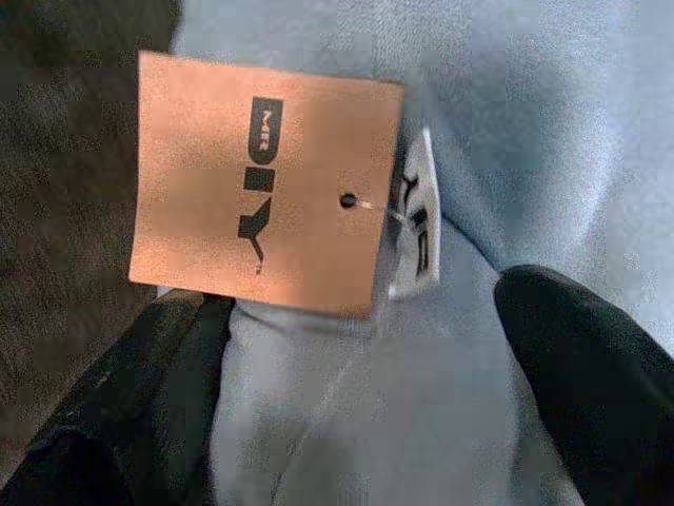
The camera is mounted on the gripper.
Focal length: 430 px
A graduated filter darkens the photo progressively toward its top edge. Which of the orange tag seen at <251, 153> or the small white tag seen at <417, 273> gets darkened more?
The orange tag.
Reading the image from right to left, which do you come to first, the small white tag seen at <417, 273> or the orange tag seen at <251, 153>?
The small white tag.
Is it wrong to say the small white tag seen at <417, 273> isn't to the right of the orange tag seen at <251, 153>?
Yes.
